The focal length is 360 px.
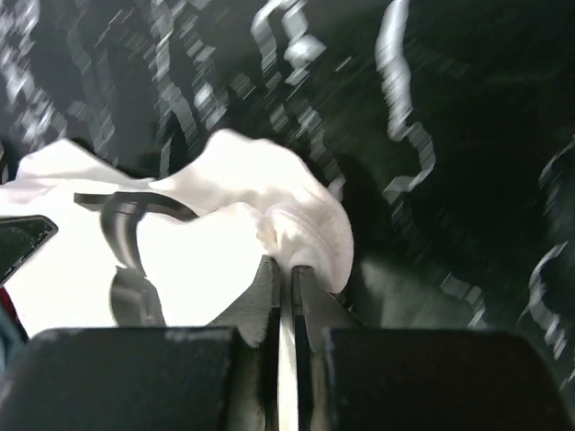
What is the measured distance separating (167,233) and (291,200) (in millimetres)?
66

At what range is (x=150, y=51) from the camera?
19.0 cm

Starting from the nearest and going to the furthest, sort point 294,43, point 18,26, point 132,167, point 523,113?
point 523,113 < point 294,43 < point 132,167 < point 18,26

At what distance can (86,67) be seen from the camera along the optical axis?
0.217 meters

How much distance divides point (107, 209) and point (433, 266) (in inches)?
6.78

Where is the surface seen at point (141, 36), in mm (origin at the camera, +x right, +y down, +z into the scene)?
(-77, -95, 190)

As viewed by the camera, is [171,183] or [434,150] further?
[171,183]

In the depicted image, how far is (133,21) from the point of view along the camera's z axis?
19.0 cm

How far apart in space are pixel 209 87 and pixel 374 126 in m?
0.084

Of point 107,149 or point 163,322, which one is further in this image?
point 107,149

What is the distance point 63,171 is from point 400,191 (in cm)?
21.3

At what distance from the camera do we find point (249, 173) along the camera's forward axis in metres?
0.168

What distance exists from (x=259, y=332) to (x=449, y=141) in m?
0.100

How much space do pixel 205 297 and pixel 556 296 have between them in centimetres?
14.4

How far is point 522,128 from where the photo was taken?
118mm

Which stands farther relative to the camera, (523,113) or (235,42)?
(235,42)

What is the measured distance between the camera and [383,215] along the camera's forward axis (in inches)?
5.88

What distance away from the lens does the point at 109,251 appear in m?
0.211

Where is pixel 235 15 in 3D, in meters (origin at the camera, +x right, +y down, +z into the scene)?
(-0.023, -0.089, 0.160)

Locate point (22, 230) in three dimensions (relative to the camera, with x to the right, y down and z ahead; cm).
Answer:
(-16.4, 0.9, 22.1)

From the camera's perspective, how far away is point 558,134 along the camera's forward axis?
0.114 meters

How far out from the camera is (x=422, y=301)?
5.89 inches

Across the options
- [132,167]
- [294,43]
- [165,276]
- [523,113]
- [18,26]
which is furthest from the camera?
[18,26]
